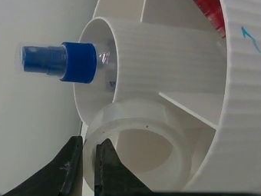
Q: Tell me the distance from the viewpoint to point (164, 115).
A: 14.9cm.
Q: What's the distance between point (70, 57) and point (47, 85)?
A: 36.3cm.
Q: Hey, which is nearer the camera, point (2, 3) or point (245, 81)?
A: Point (245, 81).
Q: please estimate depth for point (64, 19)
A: 47.8cm.
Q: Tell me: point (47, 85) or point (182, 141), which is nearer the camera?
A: Point (182, 141).
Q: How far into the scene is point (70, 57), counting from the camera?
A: 15.7cm.
